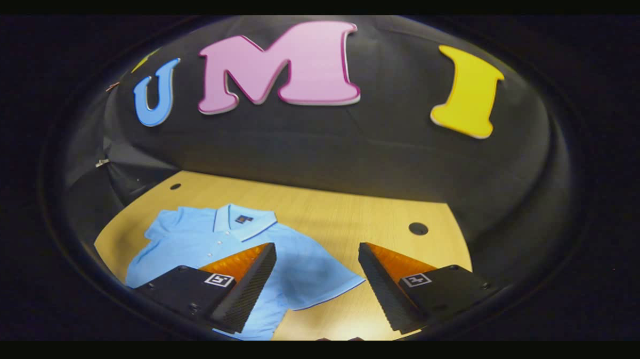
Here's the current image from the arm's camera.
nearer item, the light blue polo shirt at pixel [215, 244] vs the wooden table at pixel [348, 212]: light blue polo shirt
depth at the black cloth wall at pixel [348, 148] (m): 0.44
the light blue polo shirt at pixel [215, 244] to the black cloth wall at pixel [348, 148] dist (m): 0.44
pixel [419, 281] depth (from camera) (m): 0.07
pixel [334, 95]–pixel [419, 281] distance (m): 0.40
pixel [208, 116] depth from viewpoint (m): 0.40
